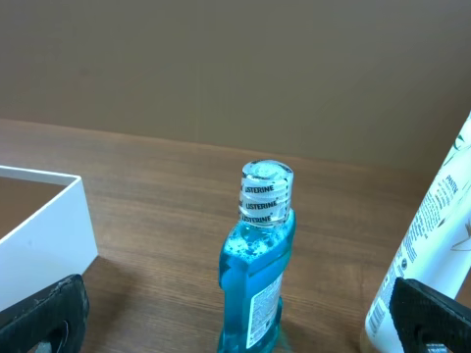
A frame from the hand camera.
For a person standing opposite the camera and facing it, which side of the white tube is the blue mouthwash bottle at (258, 265) on from their point of view, right or left?
A: right B: left
Answer:
A
In the camera image, with column numbers increasing rightward, does the white tube have a larger or smaller column number than the gripper?
A: larger B: smaller
Answer:
A
